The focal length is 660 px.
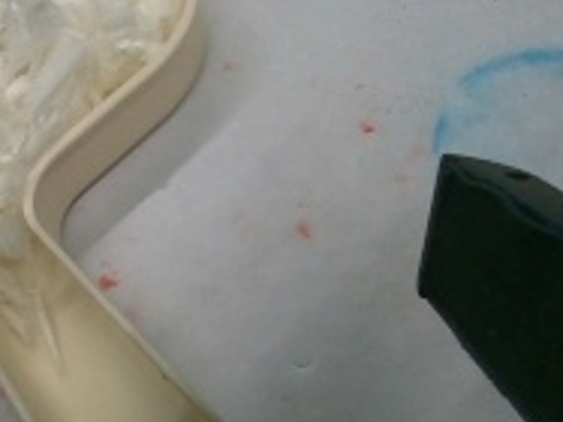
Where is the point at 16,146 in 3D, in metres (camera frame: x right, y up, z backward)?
(-0.059, 0.015, -0.139)

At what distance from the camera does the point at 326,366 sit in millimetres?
130

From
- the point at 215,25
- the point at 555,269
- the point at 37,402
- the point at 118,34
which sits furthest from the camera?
the point at 215,25

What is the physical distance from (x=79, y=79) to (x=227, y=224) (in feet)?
0.157

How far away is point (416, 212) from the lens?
0.144m

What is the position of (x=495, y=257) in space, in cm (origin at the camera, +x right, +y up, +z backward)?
(2.8, -0.6, -9.3)

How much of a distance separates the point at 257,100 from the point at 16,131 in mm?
59

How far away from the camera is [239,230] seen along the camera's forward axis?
0.148m

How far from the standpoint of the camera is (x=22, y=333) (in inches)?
5.51

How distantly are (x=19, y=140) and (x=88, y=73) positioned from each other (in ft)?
0.075

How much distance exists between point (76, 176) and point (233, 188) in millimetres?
37

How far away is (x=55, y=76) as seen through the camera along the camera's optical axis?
0.476ft

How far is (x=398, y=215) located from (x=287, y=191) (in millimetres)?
25

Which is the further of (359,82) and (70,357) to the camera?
(359,82)

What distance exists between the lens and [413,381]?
0.127 m

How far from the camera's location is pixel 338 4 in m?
0.178

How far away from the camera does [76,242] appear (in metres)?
0.153

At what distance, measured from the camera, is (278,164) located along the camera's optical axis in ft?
0.509

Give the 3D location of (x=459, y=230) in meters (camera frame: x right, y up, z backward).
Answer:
(0.025, -0.003, -0.100)

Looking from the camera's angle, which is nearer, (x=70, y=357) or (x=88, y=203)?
(x=70, y=357)

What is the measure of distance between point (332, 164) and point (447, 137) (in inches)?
0.97

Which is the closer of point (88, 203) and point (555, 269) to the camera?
point (555, 269)

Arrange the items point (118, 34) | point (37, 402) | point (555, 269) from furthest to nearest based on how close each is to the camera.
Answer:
1. point (118, 34)
2. point (37, 402)
3. point (555, 269)
